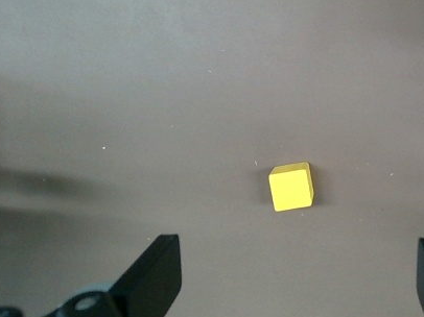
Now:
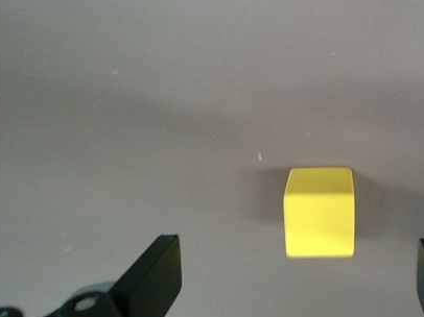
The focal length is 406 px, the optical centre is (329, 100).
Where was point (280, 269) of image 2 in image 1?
[277, 233]
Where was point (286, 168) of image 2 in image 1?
[272, 168]
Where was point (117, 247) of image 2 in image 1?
[179, 233]
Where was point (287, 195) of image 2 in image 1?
[271, 175]
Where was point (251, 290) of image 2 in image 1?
[262, 250]
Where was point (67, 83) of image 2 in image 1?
[147, 137]
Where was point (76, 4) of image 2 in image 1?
[150, 93]
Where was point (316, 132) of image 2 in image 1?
[286, 144]
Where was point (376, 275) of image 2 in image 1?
[336, 229]
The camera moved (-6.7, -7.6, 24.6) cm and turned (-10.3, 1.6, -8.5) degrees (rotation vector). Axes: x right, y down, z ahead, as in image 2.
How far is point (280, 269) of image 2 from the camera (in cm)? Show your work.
In image 1: (277, 233)
Lens distortion: small
Without the rotation = (277, 233) rotated by (10.3, -1.6, 8.5) degrees = (255, 147)
Shift in y = 147 - 269 = -122 px
Pixels from centre = 147 - 100 = 47 px
Depth = (focal length * move down - pixels from centre * move ahead) / shift = (406 * (-7.6) - 47 * 24.6) / (-122) = (-3085.6 - 1156.2) / (-122) = -4241.8 / (-122) = 34.8 cm
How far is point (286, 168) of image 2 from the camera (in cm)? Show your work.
In image 1: (272, 168)
Lens distortion: small
Without the rotation = (272, 168) rotated by (10.3, -1.6, 8.5) degrees = (257, 85)
Shift in y = 85 - 168 = -83 px
Pixels from centre = 85 - 100 = -15 px
Depth = (focal length * move down - pixels from centre * move ahead) / shift = (406 * (-7.6) - (-15) * 24.6) / (-83) = (-3085.6 - (-369)) / (-83) = -2716.6 / (-83) = 32.7 cm
